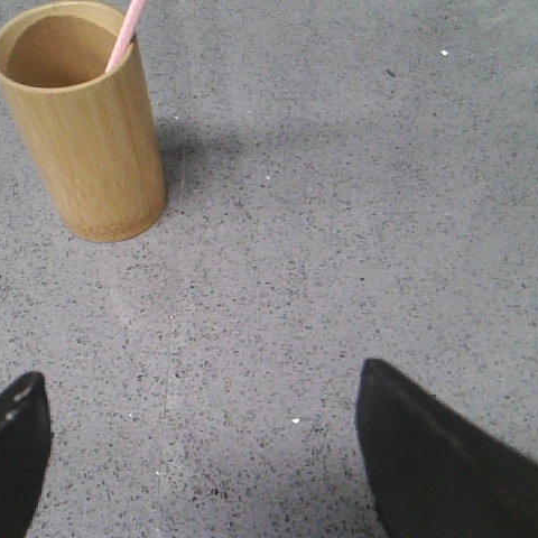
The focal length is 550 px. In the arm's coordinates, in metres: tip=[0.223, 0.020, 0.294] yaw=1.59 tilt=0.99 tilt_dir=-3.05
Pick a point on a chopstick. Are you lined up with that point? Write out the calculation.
Chopstick: pixel (126, 33)
Going straight down, the gripper lands: below the picture
Error right in the picture ~ -0.045 m
Error up in the picture ~ 0.217 m
Picture right, in the arm's axes = (cos(yaw), sin(yaw)) = (cos(1.59), sin(1.59)) = (-0.019, 1.000)
Picture up, in the arm's axes = (-sin(yaw), cos(yaw)) = (-1.000, -0.019)
Move = error right * picture right + error up * picture up = -0.045 * (-0.019, 1.000) + 0.217 * (-1.000, -0.019) = (-0.216, -0.049) m
New position = tip + move = (0.223, 0.020) + (-0.216, -0.049) = (0.007, -0.029) m
Length of the move = sqrt((-0.216)**2 + (-0.049)**2) = 0.221 m
Lined up (within 0.02 m)? 0.221 >= 0.02, so no
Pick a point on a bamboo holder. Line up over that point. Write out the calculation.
Bamboo holder: pixel (82, 129)
Going straight down, the gripper lands: below the picture
Error right in the picture ~ -0.074 m
Error up in the picture ~ 0.184 m
Picture right, in the arm's axes = (cos(yaw), sin(yaw)) = (cos(1.59), sin(1.59)) = (-0.019, 1.000)
Picture up, in the arm's axes = (-sin(yaw), cos(yaw)) = (-1.000, -0.019)
Move = error right * picture right + error up * picture up = -0.074 * (-0.019, 1.000) + 0.184 * (-1.000, -0.019) = (-0.183, -0.077) m
New position = tip + move = (0.223, 0.020) + (-0.183, -0.077) = (0.040, -0.057) m
Length of the move = sqrt((-0.183)**2 + (-0.077)**2) = 0.199 m
Lined up already (within 0.02 m)? 0.199 >= 0.02, so no
